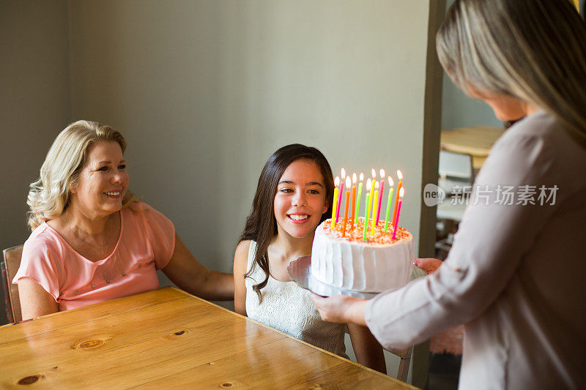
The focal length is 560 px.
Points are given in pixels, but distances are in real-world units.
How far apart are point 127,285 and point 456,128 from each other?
7.01ft

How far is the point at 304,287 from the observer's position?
1.47 m

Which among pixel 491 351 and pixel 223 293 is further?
pixel 223 293

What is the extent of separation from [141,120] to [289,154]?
62.0 inches

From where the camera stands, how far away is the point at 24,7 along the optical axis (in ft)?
9.96

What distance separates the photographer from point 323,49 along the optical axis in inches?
99.0

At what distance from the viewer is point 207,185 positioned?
3018 mm

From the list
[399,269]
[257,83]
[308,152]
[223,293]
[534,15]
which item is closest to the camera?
[534,15]

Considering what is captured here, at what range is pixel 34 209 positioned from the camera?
7.09ft

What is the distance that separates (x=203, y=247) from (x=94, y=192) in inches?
42.9

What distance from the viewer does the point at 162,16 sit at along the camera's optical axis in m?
2.99

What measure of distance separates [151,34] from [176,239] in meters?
1.30

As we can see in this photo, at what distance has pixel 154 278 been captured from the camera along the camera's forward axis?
7.31ft

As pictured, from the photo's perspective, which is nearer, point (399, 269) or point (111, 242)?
point (399, 269)

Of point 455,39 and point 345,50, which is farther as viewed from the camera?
point 345,50

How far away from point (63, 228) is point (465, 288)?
1.64 meters

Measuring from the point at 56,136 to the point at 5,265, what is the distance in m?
1.39

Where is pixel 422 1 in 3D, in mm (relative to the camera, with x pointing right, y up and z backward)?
(508, 763, -2188)

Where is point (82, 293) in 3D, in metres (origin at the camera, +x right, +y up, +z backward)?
(-0.77, -0.36, -2.04)

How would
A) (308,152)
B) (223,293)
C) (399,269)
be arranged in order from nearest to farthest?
(399,269) < (308,152) < (223,293)

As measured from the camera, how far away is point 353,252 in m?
1.39

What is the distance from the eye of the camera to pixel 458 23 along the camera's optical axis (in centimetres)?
98

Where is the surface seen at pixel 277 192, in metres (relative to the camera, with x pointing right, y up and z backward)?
(-0.05, 0.01, -1.90)
